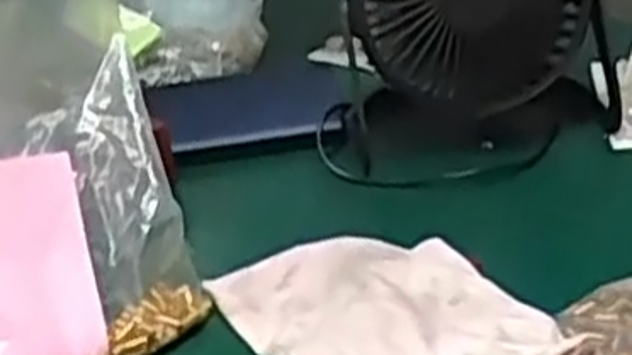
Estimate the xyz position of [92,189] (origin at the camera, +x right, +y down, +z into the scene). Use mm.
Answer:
(-98, 5, 489)

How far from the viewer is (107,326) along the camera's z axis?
0.468 m

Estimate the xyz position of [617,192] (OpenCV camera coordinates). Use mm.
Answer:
(152, 8, 570)

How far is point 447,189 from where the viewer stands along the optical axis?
585mm

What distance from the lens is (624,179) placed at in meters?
0.582

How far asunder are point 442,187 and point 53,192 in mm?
207

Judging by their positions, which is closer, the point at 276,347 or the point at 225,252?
the point at 276,347

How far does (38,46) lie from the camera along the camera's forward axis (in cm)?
69.1

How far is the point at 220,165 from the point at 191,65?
0.083 metres

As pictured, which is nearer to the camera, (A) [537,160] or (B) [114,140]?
(B) [114,140]

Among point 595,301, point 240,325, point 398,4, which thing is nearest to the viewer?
point 595,301

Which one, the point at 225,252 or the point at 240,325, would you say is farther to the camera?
the point at 225,252

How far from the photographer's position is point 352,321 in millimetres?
416

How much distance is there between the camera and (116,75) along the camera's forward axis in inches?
19.71

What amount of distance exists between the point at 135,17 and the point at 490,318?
0.365 metres

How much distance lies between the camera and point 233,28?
2.400 feet

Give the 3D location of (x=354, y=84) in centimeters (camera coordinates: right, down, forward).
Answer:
(2.1, -5.2, 63.1)

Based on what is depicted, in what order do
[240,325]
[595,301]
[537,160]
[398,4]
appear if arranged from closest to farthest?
1. [595,301]
2. [240,325]
3. [537,160]
4. [398,4]

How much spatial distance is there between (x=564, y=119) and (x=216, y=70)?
0.698 ft

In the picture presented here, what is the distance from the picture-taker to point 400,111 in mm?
605

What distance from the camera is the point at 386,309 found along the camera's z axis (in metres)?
0.418

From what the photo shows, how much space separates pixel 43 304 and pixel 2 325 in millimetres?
19

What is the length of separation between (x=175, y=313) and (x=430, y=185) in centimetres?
16.9
